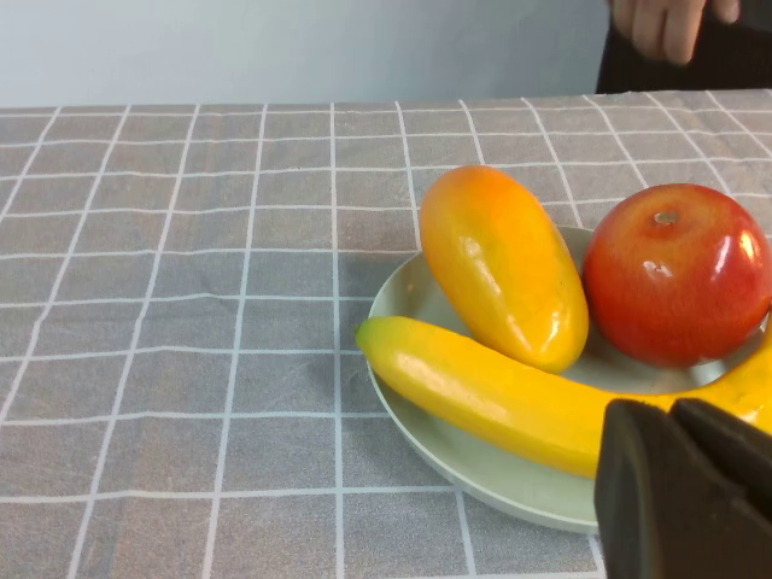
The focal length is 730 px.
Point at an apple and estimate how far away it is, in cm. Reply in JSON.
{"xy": [677, 268], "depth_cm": 31.6}
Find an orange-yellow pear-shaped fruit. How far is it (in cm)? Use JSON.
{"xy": [497, 253], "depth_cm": 32.8}
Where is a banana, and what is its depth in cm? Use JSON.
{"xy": [537, 415], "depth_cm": 29.3}
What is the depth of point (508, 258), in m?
0.327
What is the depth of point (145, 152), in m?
0.517
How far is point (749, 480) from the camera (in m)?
0.088
